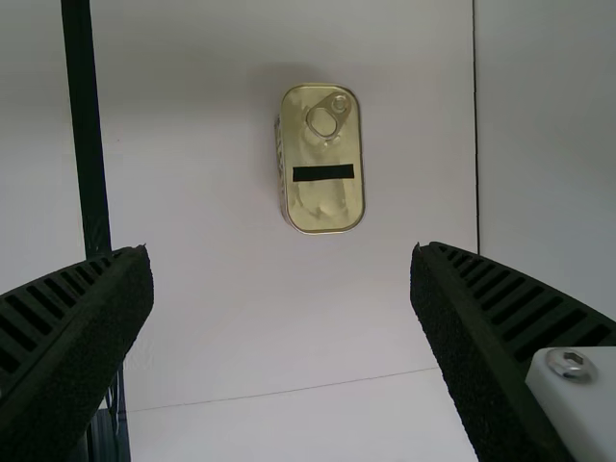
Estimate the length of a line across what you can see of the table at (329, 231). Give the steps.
Actual span ≈ 29.6 cm
Endpoints: (112, 231), (475, 231)
Span in the image = 475 − 112 = 363 px
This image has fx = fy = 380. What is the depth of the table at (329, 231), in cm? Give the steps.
Distance from the camera = focal length × actual span / span in the image = 380 × 29.6 / 363 = 31.0 cm
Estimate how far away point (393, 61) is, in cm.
30.8
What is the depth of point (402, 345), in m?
0.324
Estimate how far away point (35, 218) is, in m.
0.267
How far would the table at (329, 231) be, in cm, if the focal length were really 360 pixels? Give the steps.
Distance from the camera = focal length × actual span / span in the image = 360 × 29.6 / 363 = 29.4 cm
